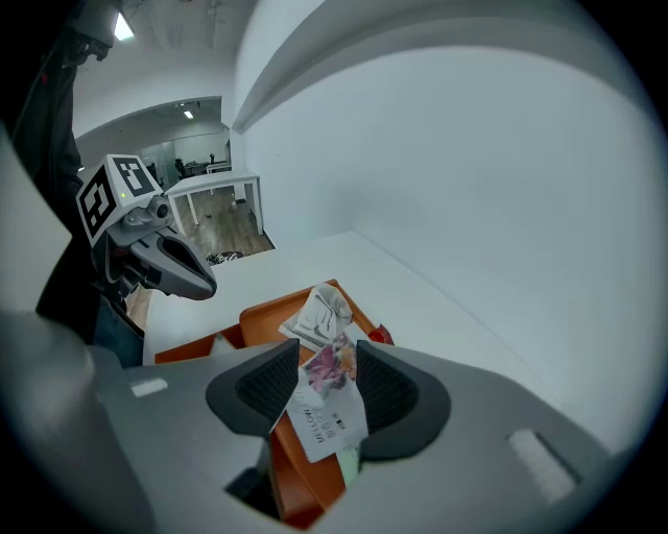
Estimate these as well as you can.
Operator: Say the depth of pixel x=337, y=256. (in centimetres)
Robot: 41.9
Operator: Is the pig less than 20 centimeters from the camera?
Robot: Pig not visible.
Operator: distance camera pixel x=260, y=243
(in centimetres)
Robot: 186.8
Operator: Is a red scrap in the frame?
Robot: Yes.
